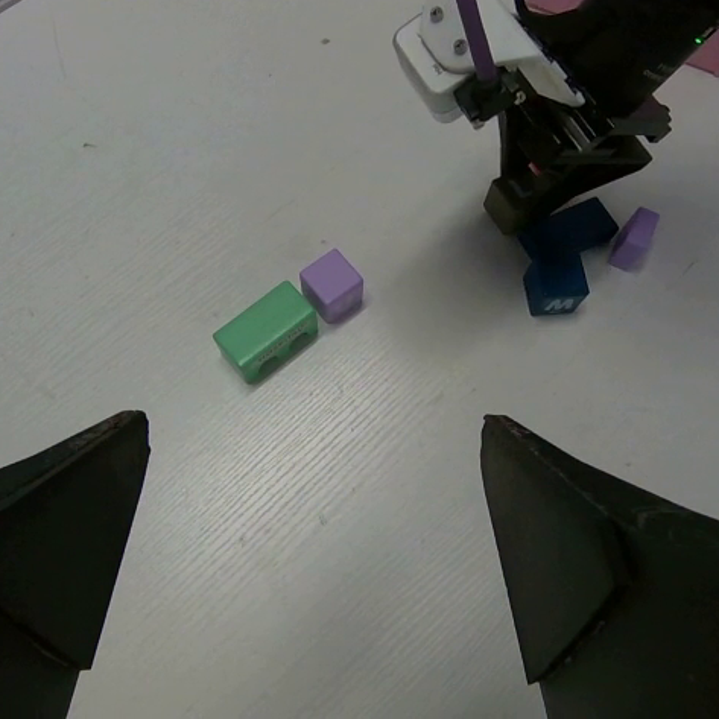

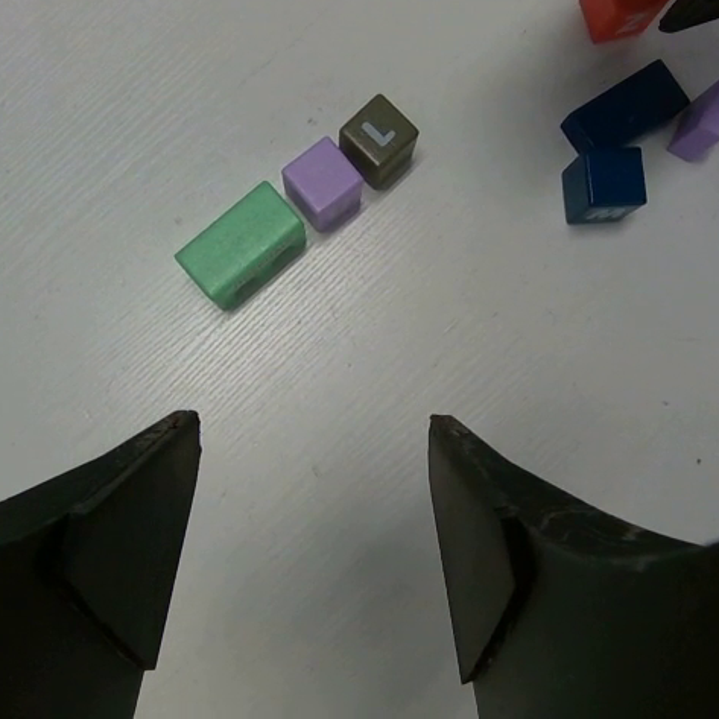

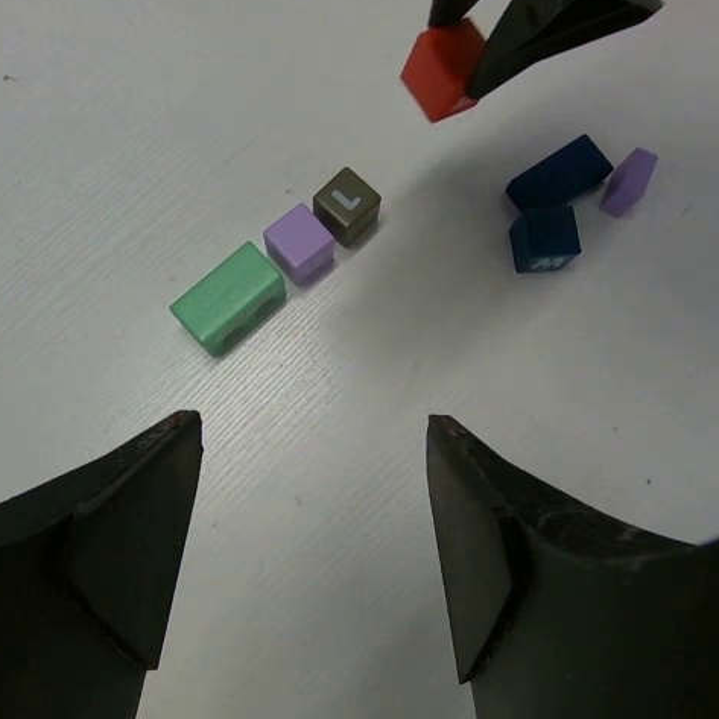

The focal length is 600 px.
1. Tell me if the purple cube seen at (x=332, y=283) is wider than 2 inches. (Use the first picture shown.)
Nope.
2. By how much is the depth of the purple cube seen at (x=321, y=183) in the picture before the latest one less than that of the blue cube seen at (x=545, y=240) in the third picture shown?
1.9 inches.
